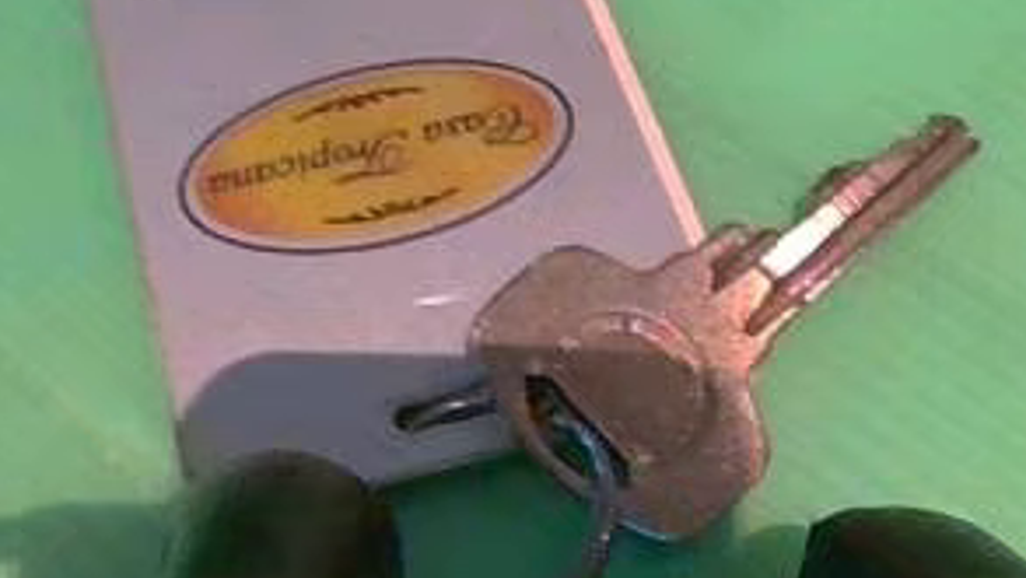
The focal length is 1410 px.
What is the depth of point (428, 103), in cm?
13.5
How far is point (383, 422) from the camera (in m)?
0.121
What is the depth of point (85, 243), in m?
0.134
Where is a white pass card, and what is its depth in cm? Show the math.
Position in the image: (344, 110)
Endpoints: (127, 192), (633, 80)
Size in the image = √((633 − 127)² + (192 − 80)²) = 518 px
Real size ≈ 4.9 cm
Depth = focal length × real size ÷ size in the image = 1410 × 4.9 ÷ 518 = 13.3 cm
